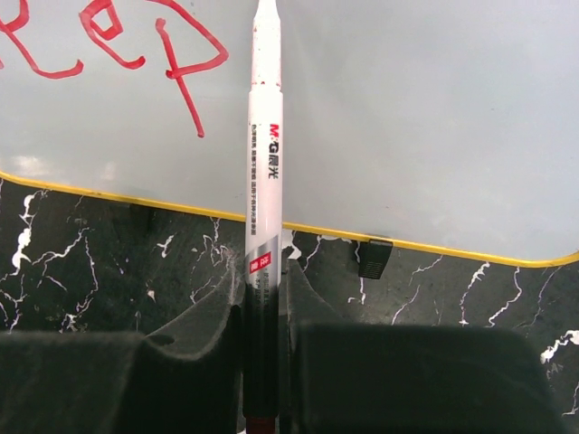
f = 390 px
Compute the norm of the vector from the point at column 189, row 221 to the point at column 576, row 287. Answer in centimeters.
24.8cm
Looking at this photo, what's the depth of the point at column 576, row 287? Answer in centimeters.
24.1cm
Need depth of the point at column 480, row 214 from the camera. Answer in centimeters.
18.8cm
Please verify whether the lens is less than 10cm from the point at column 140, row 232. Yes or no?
no
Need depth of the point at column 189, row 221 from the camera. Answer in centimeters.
25.8cm
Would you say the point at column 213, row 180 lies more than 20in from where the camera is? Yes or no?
no
